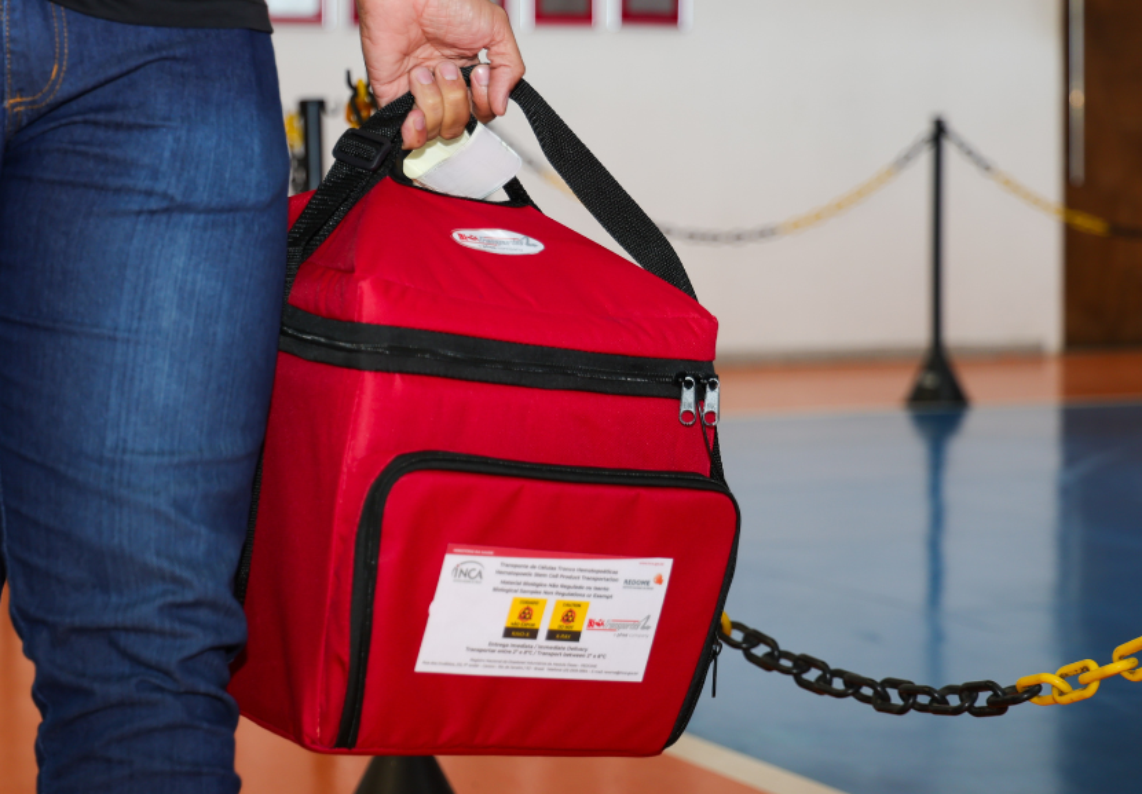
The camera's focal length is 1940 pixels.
(1) What's the end-to-end length of the red cooler bag? Measure in mm. Return JSON.
Solution: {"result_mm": 408}
(2) Width across the red cooler bag, please. Measure in mm. Return JSON.
Solution: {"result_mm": 282}
(3) How long is the bag top lid in actual size? Measure in mm. Return JSON.
Solution: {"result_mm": 273}
(4) The length of the white paper tag at column 542, row 615 is what? Measure in mm. Return JSON.
Solution: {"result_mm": 143}
(5) For this image, determine the depth of the bag top lid. Measure in mm. Return JSON.
Solution: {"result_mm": 1209}
(6) How far away from the viewer does the white paper tag at column 542, row 615 sit? Measure in mm. Return JSON.
Solution: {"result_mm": 1190}
